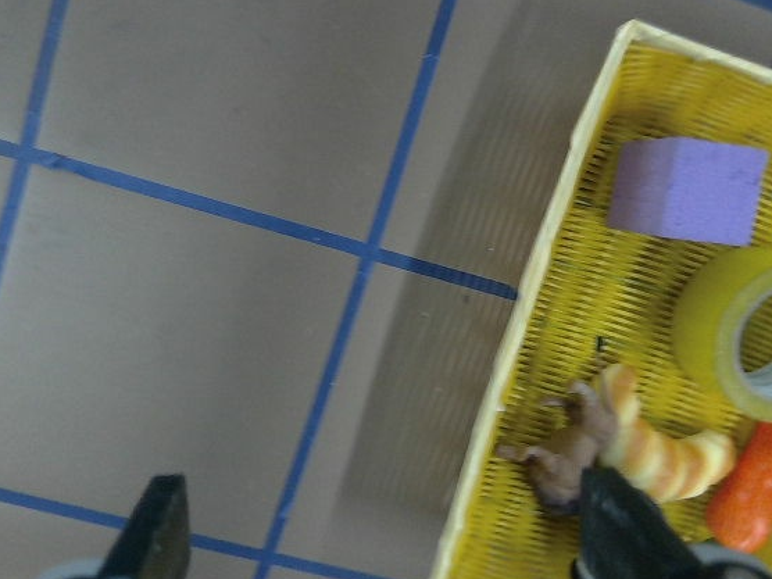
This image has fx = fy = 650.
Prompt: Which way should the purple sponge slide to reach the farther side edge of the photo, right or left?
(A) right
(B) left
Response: B

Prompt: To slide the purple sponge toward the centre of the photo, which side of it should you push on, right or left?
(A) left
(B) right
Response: B

